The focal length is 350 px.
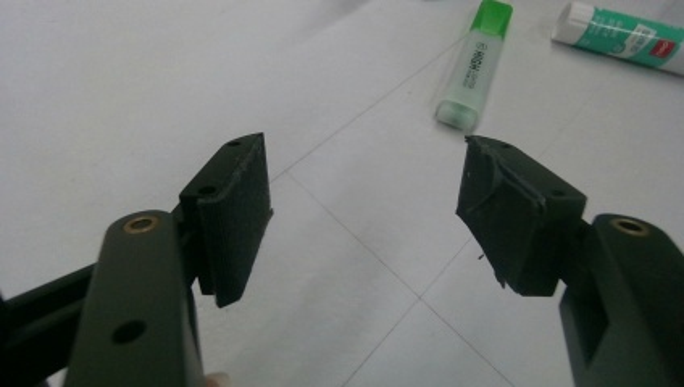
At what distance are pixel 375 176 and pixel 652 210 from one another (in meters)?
0.151

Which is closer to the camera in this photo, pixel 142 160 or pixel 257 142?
pixel 257 142

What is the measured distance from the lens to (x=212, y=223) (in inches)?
3.04

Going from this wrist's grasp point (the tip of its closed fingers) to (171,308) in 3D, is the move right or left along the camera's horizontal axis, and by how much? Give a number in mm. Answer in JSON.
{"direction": "left", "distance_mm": 32}

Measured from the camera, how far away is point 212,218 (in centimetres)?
7.7

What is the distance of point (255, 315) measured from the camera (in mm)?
149

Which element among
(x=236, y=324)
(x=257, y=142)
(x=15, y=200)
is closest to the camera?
(x=257, y=142)

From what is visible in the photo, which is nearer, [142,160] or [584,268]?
[584,268]

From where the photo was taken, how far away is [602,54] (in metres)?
0.249

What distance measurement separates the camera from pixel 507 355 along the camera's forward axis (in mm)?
148

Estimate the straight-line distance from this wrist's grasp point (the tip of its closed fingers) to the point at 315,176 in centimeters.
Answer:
8.0

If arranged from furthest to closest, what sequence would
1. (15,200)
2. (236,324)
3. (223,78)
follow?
(223,78) → (15,200) → (236,324)

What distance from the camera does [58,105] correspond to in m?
0.197

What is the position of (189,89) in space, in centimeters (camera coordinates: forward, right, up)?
(20.9, -9.1, 6.3)

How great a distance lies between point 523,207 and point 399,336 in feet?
0.295

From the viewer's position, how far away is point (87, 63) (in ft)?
0.702

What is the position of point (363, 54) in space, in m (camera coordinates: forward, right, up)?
(0.233, 0.014, 0.093)

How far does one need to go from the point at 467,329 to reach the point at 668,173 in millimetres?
159

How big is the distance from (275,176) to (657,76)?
270 millimetres

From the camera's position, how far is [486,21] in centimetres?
23.4

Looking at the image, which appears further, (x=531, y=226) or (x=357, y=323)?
(x=357, y=323)

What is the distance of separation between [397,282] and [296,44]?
6.64 inches

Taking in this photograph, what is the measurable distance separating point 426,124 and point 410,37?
78 mm

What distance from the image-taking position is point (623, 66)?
0.244 m

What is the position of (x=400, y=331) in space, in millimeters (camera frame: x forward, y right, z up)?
(150, 25, -59)

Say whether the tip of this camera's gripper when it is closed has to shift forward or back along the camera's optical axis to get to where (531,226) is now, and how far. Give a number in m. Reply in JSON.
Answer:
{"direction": "back", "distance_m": 0.028}

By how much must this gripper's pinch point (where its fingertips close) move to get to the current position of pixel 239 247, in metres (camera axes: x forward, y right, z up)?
(-0.019, -0.031, -0.018)
